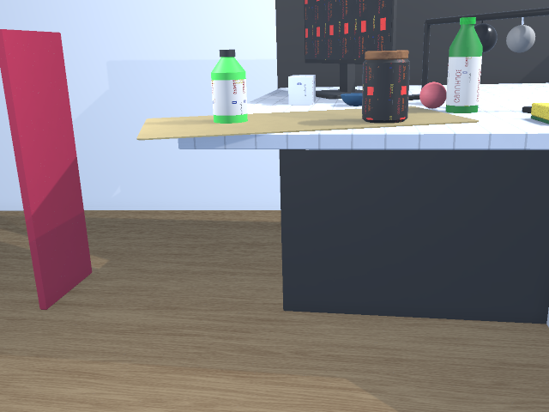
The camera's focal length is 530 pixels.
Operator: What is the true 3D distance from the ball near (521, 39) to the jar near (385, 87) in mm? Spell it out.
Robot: Three hundred ninety-four millimetres.
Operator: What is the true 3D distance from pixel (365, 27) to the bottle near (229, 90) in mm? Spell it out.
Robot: Five hundred eighty-six millimetres.
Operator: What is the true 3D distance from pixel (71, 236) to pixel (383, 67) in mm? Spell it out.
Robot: Two thousand thirty-eight millimetres.
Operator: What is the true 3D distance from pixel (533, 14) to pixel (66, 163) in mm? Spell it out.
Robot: Two thousand seventy-one millimetres.
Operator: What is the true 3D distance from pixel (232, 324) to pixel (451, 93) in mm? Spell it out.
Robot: One thousand four hundred seventeen millimetres.
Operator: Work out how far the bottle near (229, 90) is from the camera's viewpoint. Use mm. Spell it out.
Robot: One thousand two millimetres.
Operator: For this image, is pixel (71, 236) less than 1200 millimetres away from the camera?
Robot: No.
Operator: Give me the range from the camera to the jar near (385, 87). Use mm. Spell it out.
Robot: Nine hundred thirty-six millimetres.
